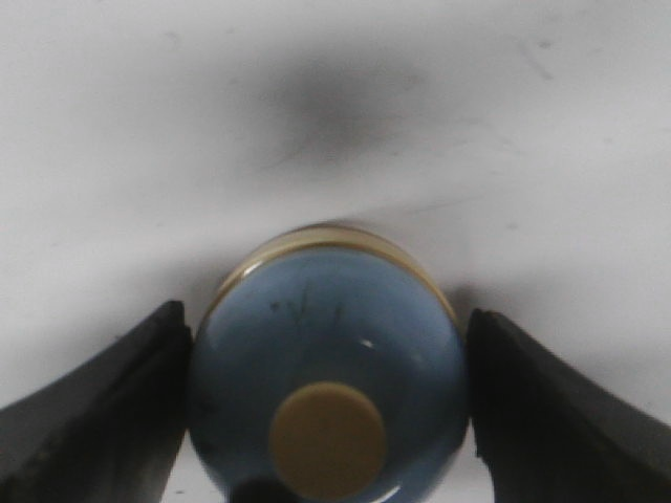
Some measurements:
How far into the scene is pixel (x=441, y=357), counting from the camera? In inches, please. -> Around 3.7 in.
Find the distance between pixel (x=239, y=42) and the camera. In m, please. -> Somewhere near 0.125 m.
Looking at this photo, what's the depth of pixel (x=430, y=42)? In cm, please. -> Estimated at 12.6 cm.
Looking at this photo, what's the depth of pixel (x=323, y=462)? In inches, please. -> Roughly 3.2 in.
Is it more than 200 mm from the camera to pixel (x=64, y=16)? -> no
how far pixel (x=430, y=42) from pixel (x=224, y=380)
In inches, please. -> Best guess: 3.6 in.
